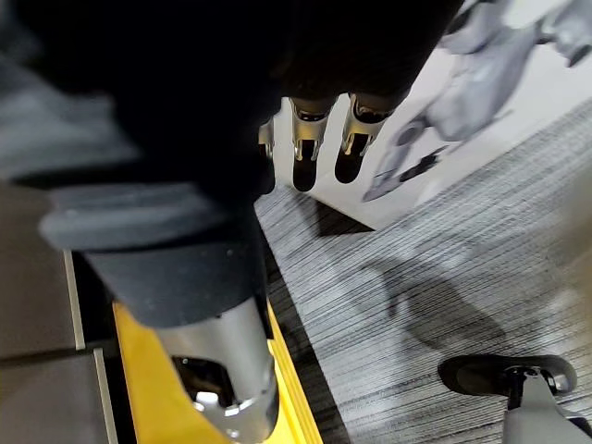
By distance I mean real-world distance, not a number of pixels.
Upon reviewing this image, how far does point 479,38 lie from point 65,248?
27.1cm

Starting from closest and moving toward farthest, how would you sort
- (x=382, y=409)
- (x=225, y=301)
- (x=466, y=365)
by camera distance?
(x=225, y=301), (x=466, y=365), (x=382, y=409)

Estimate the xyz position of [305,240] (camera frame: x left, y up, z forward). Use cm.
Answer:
(-4.3, -1.9, 68.8)

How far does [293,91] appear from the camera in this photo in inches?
2.64

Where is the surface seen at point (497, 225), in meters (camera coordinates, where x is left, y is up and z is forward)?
(-0.359, 0.014, 0.475)

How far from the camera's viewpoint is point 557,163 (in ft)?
1.439

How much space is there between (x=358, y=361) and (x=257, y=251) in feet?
2.035

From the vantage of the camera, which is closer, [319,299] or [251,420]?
[251,420]

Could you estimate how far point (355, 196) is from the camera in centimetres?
40.8

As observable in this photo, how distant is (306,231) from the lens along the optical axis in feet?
2.257

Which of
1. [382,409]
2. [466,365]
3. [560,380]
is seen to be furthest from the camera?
[382,409]

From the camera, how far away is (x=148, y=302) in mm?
64

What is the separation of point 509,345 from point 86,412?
111.2 cm

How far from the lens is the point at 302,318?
0.683 metres

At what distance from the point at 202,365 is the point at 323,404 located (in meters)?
0.680

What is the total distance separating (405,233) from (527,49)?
1.209ft

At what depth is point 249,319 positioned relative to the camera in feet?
0.238

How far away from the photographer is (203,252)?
0.061m

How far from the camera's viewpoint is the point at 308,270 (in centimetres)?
67.9

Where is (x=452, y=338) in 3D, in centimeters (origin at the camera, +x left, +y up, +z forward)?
(-29.7, -19.0, 50.1)

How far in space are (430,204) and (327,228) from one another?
0.224 meters

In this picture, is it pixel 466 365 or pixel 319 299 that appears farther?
pixel 319 299

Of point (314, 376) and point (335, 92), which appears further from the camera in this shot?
point (314, 376)
